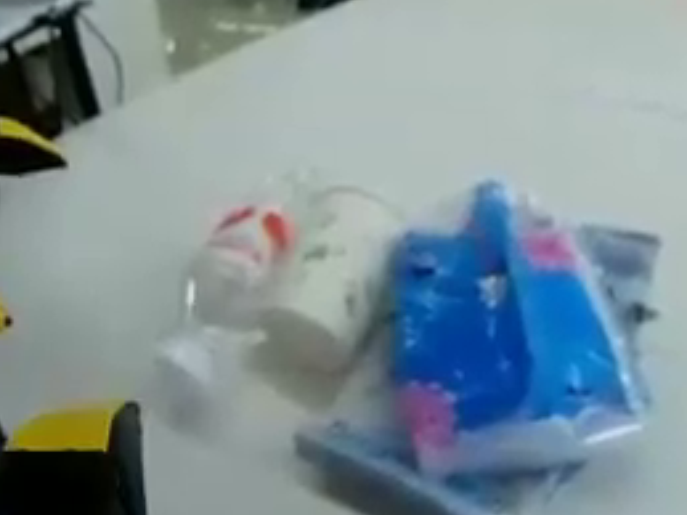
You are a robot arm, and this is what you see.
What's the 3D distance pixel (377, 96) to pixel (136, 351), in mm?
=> 378
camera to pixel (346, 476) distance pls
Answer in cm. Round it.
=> 25
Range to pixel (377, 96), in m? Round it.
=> 0.58
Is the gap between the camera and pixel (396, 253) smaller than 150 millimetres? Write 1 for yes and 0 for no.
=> 0
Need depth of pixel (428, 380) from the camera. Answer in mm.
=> 234
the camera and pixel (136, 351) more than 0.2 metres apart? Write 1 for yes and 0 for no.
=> 1
